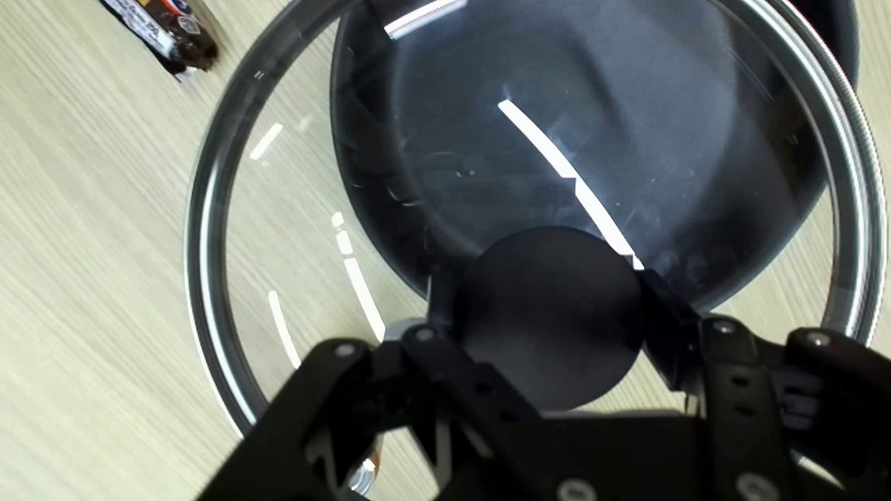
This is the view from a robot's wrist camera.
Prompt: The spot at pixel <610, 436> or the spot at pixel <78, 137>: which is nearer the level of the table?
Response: The one that's lower is the spot at pixel <78, 137>.

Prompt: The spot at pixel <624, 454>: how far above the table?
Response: Measured up from the table, the spot at pixel <624, 454> is at 270 millimeters.

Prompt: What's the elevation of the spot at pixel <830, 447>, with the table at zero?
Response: The spot at pixel <830, 447> is 246 millimeters above the table.

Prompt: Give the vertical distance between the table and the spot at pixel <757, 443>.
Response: Measured up from the table, the spot at pixel <757, 443> is at 276 millimeters.

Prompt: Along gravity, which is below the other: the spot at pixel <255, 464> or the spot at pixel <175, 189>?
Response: Of the spot at pixel <255, 464> and the spot at pixel <175, 189>, the spot at pixel <175, 189> is lower.

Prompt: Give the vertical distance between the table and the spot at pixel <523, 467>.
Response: Measured up from the table, the spot at pixel <523, 467> is at 280 millimeters.

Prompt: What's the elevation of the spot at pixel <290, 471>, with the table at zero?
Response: Relative to the table, the height of the spot at pixel <290, 471> is 273 millimeters.

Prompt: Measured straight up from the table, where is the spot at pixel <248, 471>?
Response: Measured up from the table, the spot at pixel <248, 471> is at 273 millimeters.

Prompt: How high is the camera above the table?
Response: The lens's height over the table is 338 millimeters.

